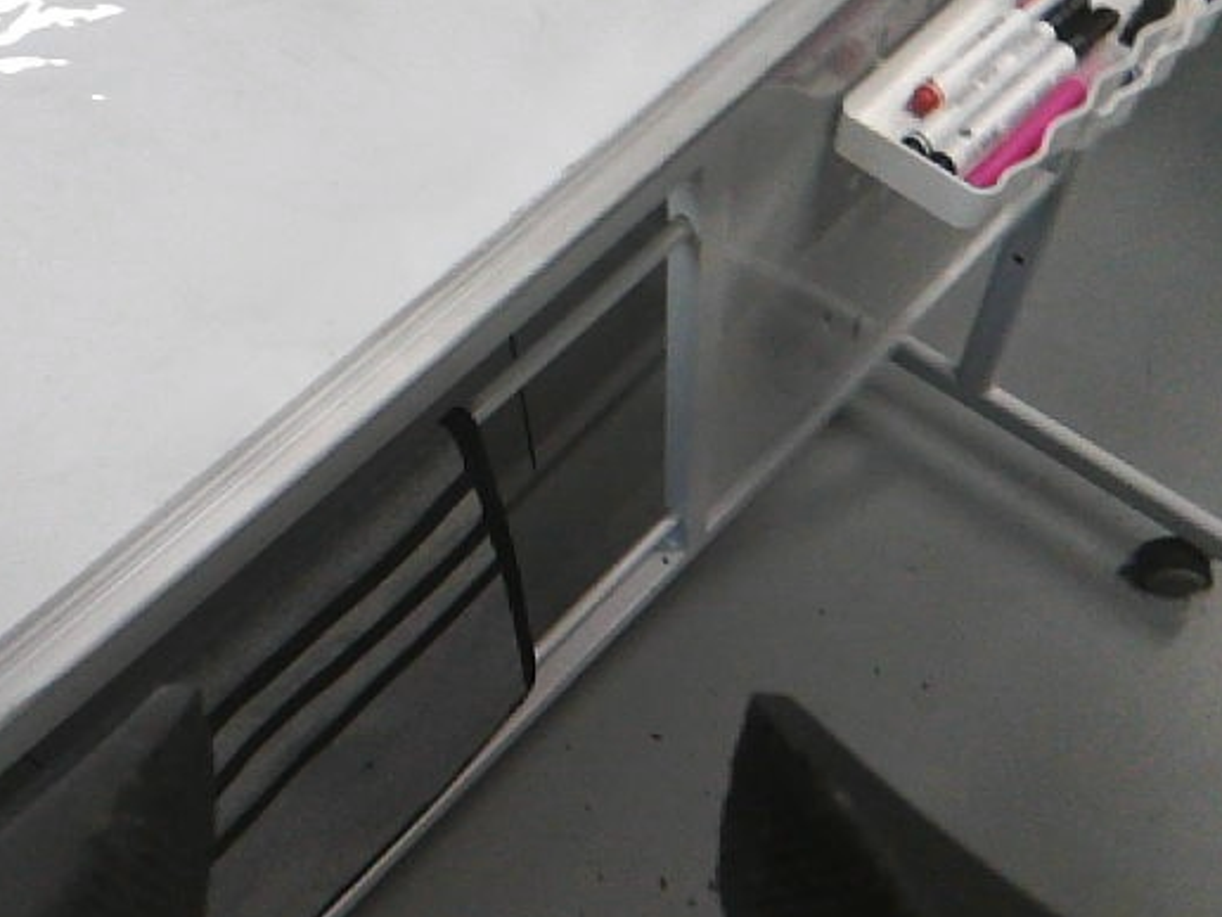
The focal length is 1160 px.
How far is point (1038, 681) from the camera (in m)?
1.15
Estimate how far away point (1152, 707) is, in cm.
112.1
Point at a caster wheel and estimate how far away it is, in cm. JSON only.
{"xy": [1166, 562], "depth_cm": 115.0}
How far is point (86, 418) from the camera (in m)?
0.31
